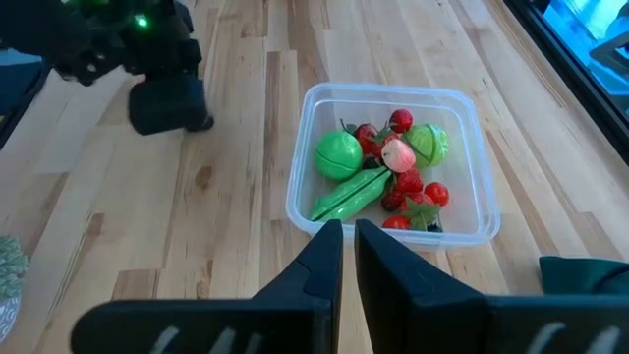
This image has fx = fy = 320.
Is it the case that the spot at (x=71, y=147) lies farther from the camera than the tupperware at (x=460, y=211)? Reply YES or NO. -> YES
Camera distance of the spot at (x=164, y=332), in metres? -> 0.036 m
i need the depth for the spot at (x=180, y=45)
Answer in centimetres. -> 27.1 cm
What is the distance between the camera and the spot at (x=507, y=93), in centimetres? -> 47.0 cm
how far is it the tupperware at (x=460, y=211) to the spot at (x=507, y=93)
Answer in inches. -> 9.2 in
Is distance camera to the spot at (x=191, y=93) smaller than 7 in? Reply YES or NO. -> NO
